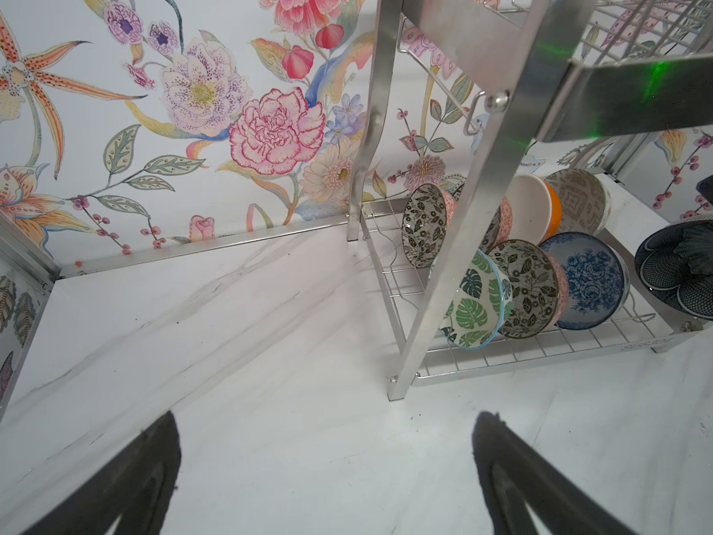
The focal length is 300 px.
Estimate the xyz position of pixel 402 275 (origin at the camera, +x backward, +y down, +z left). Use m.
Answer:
(-0.505, 0.011, -0.072)

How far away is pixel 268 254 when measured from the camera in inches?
20.24

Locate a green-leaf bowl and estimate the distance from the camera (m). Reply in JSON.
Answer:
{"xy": [477, 298], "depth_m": 0.388}

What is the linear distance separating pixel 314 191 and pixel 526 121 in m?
0.456

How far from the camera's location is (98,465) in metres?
0.318

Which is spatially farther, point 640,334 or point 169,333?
point 640,334

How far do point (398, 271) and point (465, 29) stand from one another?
1.204 ft

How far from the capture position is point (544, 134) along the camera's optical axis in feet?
0.464

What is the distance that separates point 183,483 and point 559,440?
0.433 meters

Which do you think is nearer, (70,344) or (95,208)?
(70,344)

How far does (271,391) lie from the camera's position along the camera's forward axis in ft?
1.247

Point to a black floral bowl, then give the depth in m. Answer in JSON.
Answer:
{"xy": [526, 287], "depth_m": 0.384}

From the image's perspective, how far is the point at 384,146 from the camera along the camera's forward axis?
54.8cm

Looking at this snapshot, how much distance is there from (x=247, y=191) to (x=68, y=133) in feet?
0.815

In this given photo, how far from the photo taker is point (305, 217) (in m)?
0.590

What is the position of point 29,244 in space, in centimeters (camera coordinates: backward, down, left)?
(-43.7, -3.6, 53.4)

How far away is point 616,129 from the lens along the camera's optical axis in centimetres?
14.2

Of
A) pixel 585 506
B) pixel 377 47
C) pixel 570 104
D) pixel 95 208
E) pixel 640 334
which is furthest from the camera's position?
pixel 640 334

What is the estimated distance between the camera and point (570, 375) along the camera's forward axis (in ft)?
1.412

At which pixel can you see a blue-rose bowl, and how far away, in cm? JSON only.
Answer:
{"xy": [589, 287], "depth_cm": 43.1}
